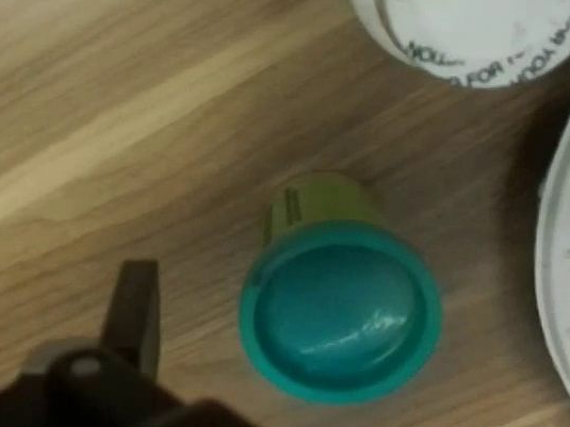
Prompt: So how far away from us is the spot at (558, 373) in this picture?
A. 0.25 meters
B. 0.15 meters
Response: A

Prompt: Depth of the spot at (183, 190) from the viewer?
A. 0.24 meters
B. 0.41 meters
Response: A

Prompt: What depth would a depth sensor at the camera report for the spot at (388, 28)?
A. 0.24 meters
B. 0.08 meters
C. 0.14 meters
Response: C

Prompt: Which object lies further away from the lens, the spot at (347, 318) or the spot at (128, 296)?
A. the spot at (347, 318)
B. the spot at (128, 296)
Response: A

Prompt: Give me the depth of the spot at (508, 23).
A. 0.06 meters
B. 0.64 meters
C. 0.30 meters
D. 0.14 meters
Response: D

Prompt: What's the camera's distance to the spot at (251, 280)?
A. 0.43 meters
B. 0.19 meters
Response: B

